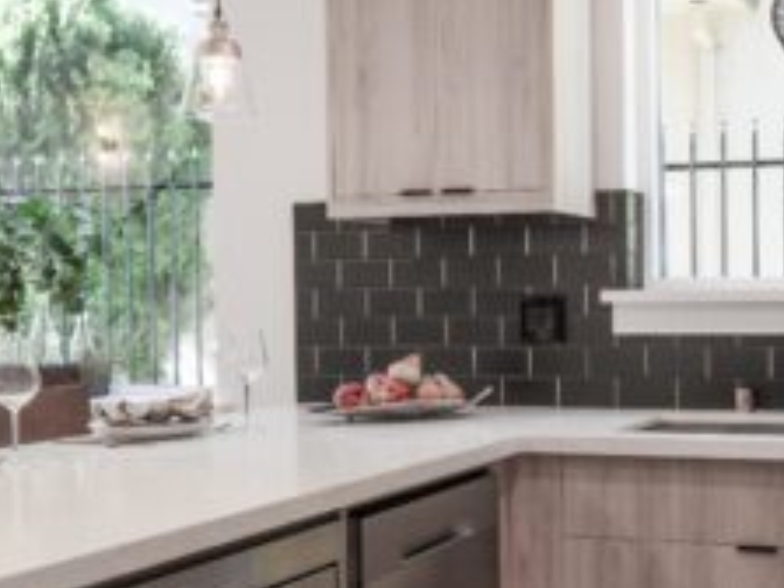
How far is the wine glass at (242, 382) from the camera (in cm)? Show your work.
Edges: (245, 331), (245, 426)
True span ~ 20.7 cm
Span in pixels = 426 - 331 = 95 px
Focal length ~ 1390 px
Depth = focal length * true span / span in pixels = 1390 * 20.7 / 95 = 302.9 cm
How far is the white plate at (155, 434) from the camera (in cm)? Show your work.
Edges: (91, 433), (235, 431)
True span ~ 28.3 cm
Span in pixels = sqrt((235 - 91)**2 + (433 - 431)**2) = 144 px
Depth = focal length * true span / span in pixels = 1390 * 28.3 / 144 = 273.2 cm
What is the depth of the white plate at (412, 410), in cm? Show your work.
Edges: (338, 416), (473, 408)
True span ~ 30.6 cm
Span in pixels = sqrt((473 - 338)**2 + (416 - 408)**2) = 135 px
Depth = focal length * true span / span in pixels = 1390 * 30.6 / 135 = 315.1 cm
